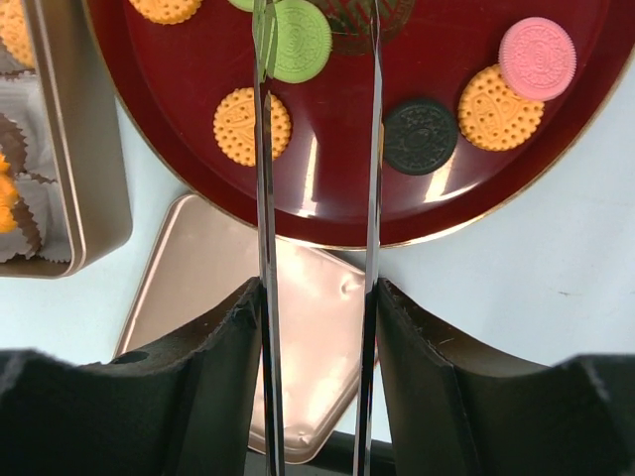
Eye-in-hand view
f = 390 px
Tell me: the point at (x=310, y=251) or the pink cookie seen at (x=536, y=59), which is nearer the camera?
Should be the pink cookie seen at (x=536, y=59).

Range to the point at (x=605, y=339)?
The depth is 27.6 cm.

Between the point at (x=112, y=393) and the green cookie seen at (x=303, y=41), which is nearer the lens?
Closer: the point at (x=112, y=393)

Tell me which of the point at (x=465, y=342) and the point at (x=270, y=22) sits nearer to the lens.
The point at (x=465, y=342), by the look of it.

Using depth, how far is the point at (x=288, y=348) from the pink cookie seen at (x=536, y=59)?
That's roughly 25.0 cm.

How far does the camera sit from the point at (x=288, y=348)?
I'd estimate 30.3 cm.

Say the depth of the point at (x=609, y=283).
About 26.2 cm from the camera.

